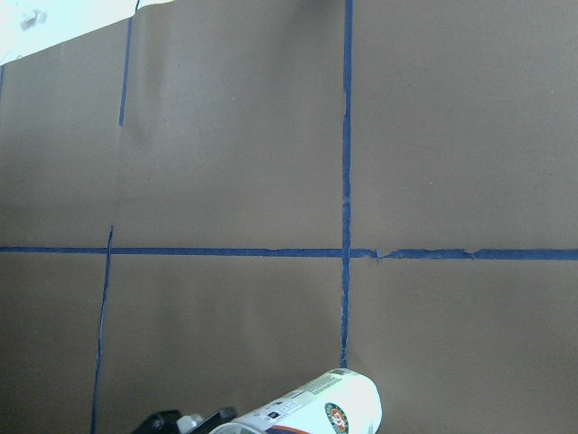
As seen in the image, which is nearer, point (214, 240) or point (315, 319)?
point (315, 319)

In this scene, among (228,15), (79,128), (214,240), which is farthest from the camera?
(79,128)

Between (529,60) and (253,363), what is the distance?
451 mm

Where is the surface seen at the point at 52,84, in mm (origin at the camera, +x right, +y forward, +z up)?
(-460, 808, 254)

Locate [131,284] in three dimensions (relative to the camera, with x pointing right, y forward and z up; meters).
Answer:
(-0.241, 0.633, -0.104)

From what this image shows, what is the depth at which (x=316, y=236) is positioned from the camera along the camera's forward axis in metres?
0.496

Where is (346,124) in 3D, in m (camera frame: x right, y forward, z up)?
(0.067, 0.497, 0.109)

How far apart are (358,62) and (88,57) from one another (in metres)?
0.533

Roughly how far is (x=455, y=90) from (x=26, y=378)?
32.00 inches

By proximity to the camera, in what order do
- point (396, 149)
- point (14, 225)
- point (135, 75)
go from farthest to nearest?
1. point (14, 225)
2. point (135, 75)
3. point (396, 149)

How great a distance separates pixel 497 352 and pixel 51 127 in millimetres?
814

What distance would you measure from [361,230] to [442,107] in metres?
0.157

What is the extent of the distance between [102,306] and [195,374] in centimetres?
21.0

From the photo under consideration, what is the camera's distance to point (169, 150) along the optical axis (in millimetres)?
633

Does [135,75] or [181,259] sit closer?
[181,259]

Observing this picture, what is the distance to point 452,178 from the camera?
1.414ft

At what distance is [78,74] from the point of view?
772mm

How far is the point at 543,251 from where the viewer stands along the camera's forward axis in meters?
0.384

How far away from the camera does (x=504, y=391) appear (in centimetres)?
38.4

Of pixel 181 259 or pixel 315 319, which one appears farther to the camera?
pixel 181 259

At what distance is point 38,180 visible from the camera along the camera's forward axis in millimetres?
787

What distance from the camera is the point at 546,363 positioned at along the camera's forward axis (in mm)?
371

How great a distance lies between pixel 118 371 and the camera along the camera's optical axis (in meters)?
0.623
